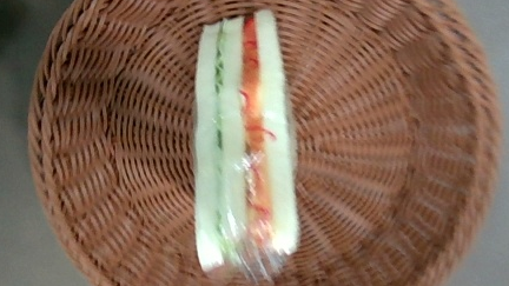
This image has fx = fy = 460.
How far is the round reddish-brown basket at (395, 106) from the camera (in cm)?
28.2
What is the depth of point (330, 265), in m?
0.345
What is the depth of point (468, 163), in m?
0.282
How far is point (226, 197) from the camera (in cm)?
22.7
